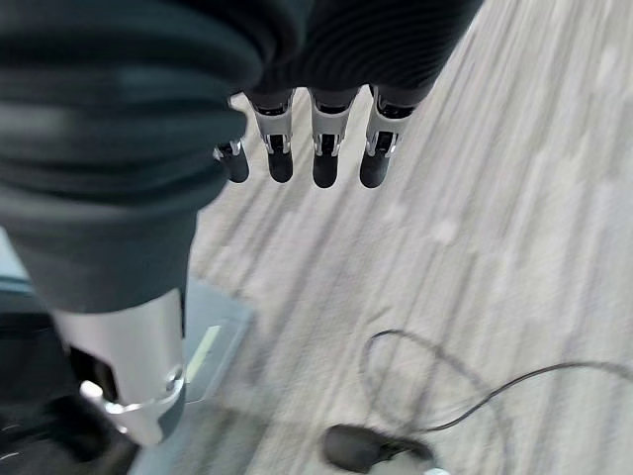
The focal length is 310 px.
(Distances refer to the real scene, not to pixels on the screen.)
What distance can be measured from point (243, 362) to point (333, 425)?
0.200 meters

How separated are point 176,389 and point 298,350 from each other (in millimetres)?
546

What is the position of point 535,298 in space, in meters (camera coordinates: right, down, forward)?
(0.431, 0.085, 0.573)

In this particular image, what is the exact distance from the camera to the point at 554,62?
2.482ft

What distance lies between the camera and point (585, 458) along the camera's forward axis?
476 millimetres

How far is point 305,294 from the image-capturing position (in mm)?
645

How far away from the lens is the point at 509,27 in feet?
2.655

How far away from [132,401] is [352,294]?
0.578m

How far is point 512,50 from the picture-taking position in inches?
30.90

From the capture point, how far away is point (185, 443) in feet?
1.801

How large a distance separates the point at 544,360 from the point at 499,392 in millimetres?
95

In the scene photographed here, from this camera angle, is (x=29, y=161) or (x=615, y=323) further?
(x=615, y=323)

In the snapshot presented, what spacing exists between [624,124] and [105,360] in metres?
1.007

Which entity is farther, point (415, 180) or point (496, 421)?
point (415, 180)

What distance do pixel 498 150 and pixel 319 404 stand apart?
658 mm

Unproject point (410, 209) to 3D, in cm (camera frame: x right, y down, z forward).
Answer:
(24.1, -9.2, 67.9)

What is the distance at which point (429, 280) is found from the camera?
0.616 metres

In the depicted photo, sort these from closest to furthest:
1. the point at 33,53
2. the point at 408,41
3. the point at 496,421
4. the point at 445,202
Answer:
the point at 33,53, the point at 408,41, the point at 496,421, the point at 445,202

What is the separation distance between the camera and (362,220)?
68.6cm

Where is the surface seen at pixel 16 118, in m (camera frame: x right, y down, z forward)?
(-0.038, -0.018, 0.042)

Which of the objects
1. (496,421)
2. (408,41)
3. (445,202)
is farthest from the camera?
(445,202)

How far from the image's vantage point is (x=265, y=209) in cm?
73.3

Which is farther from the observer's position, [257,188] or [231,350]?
[257,188]
